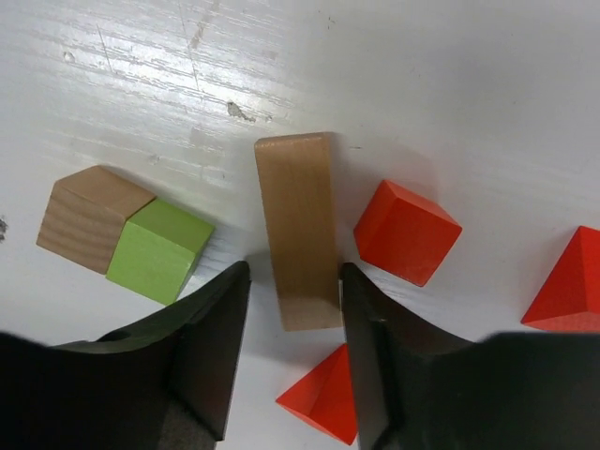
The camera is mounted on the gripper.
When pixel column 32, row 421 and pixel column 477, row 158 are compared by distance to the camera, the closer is pixel column 32, row 421.
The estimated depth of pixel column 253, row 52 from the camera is 121 millimeters.
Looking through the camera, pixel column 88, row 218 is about 117 millimeters away.
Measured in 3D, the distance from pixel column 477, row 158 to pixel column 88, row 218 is 135 millimeters.
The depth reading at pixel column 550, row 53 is 120 millimeters.
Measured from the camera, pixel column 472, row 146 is 132 millimeters away.
